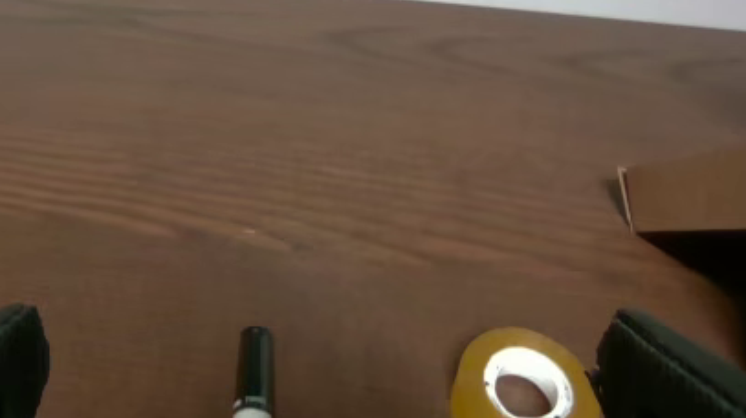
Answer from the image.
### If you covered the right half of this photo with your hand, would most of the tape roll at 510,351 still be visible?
no

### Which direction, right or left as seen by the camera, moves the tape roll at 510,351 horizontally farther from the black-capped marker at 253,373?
right

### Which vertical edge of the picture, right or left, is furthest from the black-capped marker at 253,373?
right

